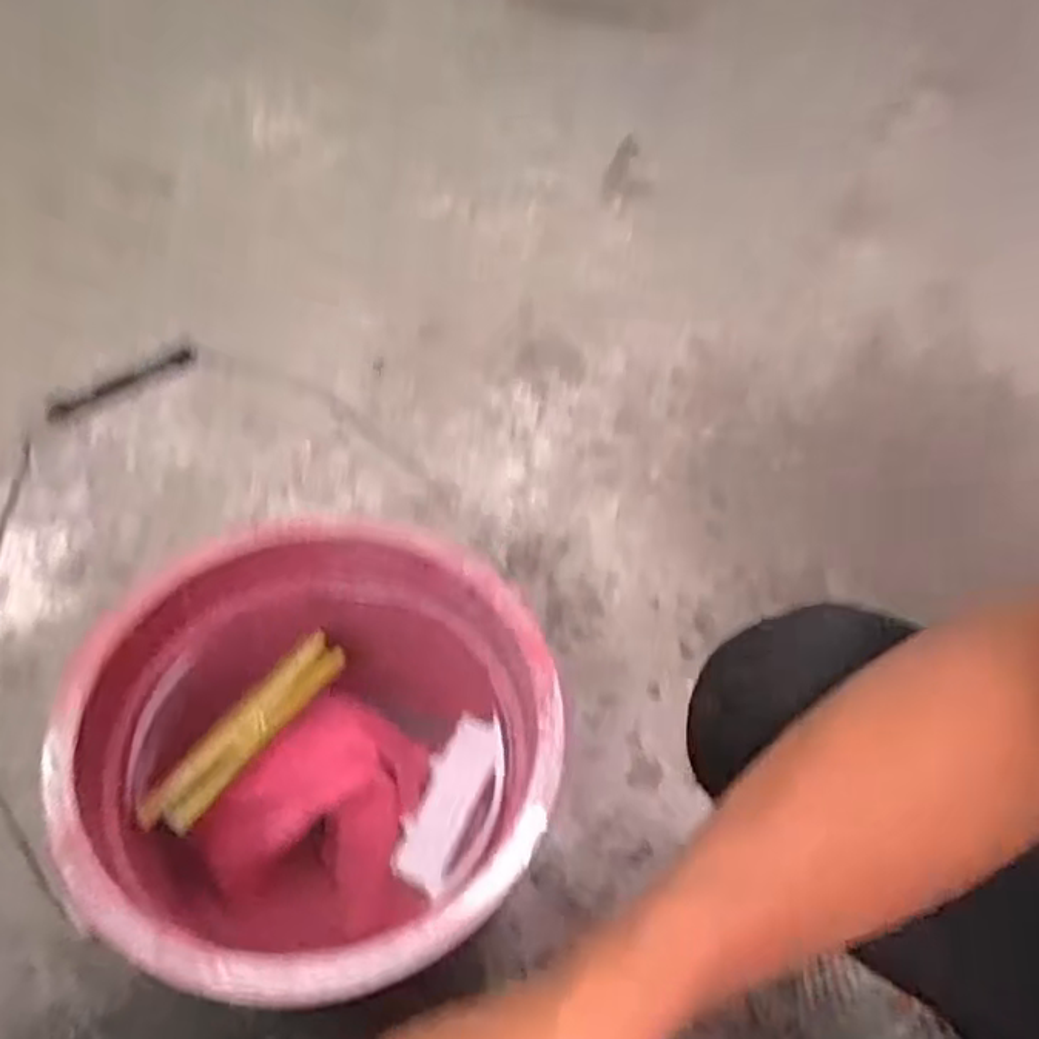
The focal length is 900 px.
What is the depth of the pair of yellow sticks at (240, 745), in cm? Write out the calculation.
Edges: (330, 644), (147, 830)
Real size ≈ 16.2 cm
Size in the image = √((330 − 147)² + (830 − 644)²) = 261 px
Depth = focal length × real size ÷ size in the image = 900 × 16.2 ÷ 261 = 55.9 cm
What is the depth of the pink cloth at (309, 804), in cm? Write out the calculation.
Edges: (343, 695), (343, 941)
Real size ≈ 16.4 cm
Size in the image = 941 − 695 = 246 px
Depth = focal length × real size ÷ size in the image = 900 × 16.4 ÷ 246 = 60.0 cm
